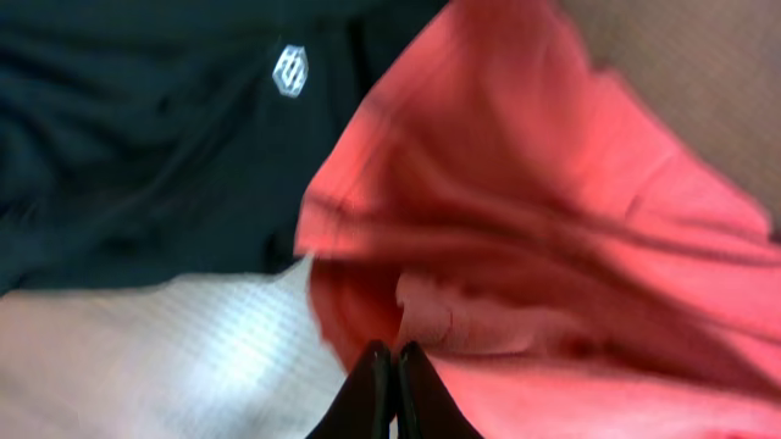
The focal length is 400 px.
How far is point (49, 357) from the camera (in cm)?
21.8
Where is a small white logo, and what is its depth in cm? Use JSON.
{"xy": [291, 71], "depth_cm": 19.1}
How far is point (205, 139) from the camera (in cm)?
19.9
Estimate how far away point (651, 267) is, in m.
0.230
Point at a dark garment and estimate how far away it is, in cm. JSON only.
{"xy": [164, 154], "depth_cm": 20.5}
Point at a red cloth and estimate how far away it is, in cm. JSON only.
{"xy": [530, 242], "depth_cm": 22.2}
